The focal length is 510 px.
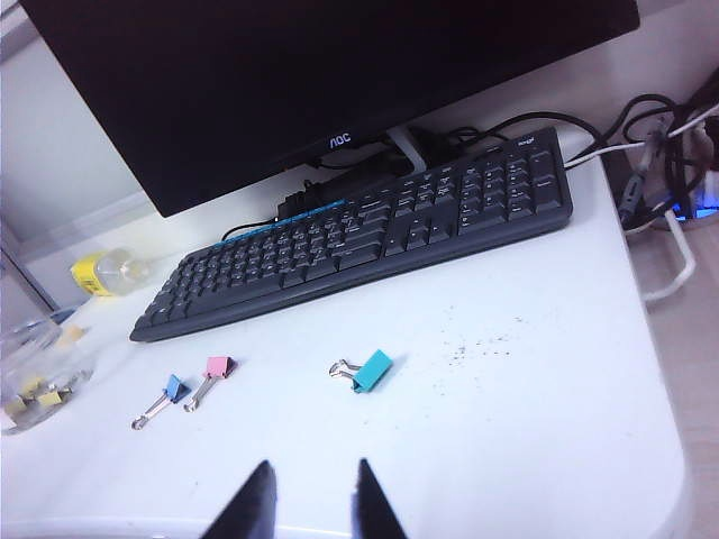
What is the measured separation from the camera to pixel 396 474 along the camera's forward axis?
0.247 meters

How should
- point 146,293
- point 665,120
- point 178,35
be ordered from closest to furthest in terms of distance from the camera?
point 665,120
point 178,35
point 146,293

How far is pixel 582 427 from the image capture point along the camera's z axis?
223 mm

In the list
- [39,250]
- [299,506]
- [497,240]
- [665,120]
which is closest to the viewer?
[299,506]

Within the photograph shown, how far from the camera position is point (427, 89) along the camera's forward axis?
45.8cm

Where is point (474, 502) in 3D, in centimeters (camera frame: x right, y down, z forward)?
(4.6, 9.9, 21.6)

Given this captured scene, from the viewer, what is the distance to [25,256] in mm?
899

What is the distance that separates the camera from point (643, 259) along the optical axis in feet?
1.255

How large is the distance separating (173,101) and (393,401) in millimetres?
413

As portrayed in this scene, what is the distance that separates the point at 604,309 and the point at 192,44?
0.439 meters

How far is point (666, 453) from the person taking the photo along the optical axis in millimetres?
197

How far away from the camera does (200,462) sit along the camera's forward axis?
1.060ft

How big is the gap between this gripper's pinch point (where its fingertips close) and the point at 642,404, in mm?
180

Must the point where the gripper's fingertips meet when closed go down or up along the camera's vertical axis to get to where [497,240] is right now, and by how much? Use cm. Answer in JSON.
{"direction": "up", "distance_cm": 5.7}

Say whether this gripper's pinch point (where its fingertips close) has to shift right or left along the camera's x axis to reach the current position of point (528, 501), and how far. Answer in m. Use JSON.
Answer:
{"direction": "right", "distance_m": 0.074}

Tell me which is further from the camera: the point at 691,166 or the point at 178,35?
the point at 178,35

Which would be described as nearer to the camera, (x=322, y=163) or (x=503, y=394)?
(x=503, y=394)

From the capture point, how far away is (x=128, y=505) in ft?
1.040

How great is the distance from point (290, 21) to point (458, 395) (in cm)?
36.2

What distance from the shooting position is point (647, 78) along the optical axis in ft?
1.623

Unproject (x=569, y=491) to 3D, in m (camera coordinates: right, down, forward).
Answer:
(0.080, 0.088, 0.202)

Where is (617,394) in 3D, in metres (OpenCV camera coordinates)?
(0.112, 0.057, 0.230)

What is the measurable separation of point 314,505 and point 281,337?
7.08 inches

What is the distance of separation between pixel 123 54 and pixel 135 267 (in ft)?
0.933

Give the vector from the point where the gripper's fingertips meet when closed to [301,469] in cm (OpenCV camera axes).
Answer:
(-2.6, 7.2, 18.2)

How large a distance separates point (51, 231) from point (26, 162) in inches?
4.76

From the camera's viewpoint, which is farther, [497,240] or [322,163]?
[322,163]
